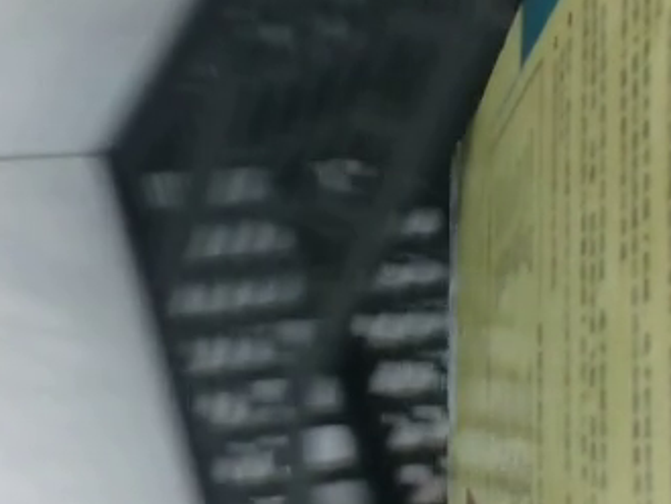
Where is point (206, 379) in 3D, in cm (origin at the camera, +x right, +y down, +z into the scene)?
(-5.3, 5.3, 50.8)

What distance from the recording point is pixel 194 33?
48.0cm

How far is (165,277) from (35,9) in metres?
0.134

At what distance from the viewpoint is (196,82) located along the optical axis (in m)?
0.493

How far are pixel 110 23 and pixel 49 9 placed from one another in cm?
2.7

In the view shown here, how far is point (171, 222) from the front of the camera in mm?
529

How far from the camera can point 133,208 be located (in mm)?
548

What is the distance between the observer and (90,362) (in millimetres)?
515

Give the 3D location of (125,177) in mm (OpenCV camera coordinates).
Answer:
(-92, -32, 551)

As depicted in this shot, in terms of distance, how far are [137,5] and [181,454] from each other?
184 mm

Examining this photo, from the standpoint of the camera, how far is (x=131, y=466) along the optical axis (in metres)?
0.504

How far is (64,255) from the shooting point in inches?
20.88

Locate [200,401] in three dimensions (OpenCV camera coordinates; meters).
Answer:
(-0.056, 0.062, 0.506)

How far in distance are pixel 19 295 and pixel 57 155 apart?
67 mm

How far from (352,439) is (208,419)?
63 millimetres

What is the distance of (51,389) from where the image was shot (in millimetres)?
503

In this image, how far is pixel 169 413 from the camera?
1.712ft
